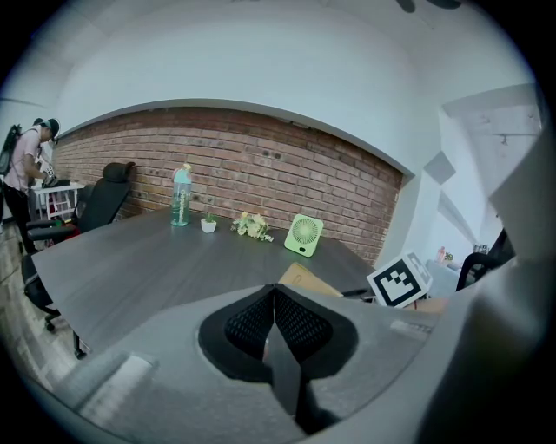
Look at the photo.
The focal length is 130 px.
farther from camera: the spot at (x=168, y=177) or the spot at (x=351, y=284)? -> the spot at (x=168, y=177)
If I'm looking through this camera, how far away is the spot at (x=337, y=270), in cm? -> around 48.0 centimetres
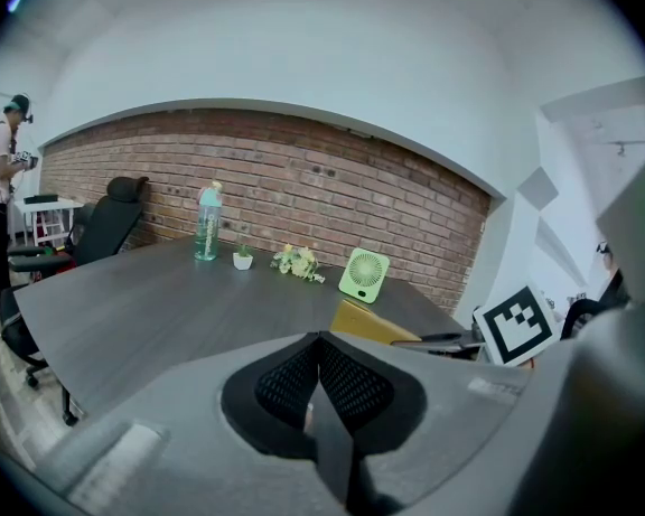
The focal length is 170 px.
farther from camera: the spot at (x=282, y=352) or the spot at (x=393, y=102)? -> the spot at (x=393, y=102)
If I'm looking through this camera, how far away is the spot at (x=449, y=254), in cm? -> around 91.6 centimetres
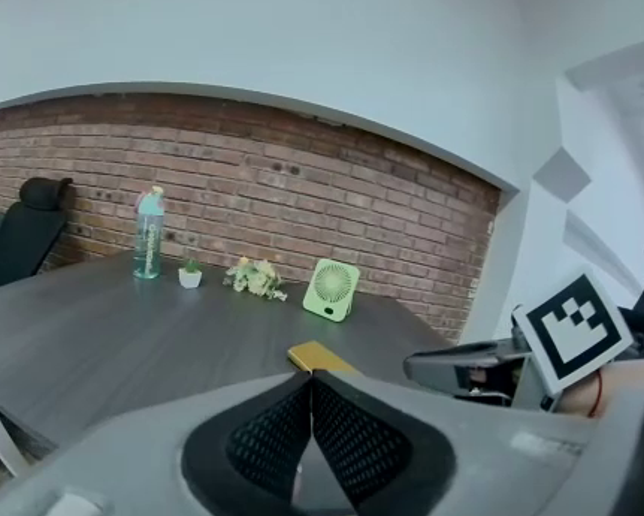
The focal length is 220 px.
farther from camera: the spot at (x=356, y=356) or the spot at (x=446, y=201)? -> the spot at (x=446, y=201)
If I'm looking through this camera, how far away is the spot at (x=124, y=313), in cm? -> around 38.3 centimetres
